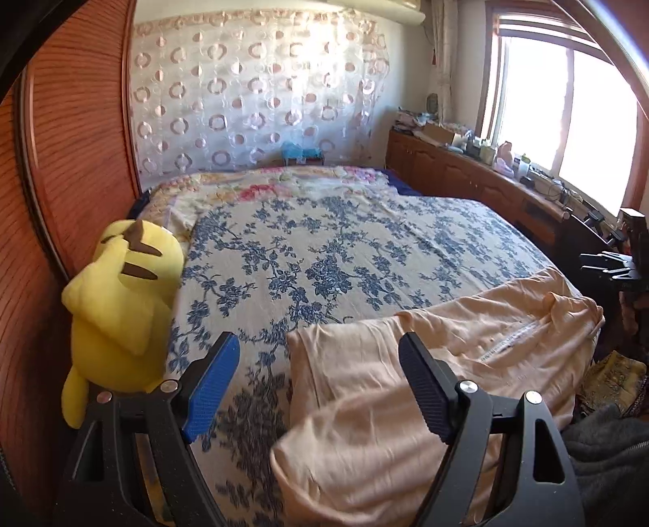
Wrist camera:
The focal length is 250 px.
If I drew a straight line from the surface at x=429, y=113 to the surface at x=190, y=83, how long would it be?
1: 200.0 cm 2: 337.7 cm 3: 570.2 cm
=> 1
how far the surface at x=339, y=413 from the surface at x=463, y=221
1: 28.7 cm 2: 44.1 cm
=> 2
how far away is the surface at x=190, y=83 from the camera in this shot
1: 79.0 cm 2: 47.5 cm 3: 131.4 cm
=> 3
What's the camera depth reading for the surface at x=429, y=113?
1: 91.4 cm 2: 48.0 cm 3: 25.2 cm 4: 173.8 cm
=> 4
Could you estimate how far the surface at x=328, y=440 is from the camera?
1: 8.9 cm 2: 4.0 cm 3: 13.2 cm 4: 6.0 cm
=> 3
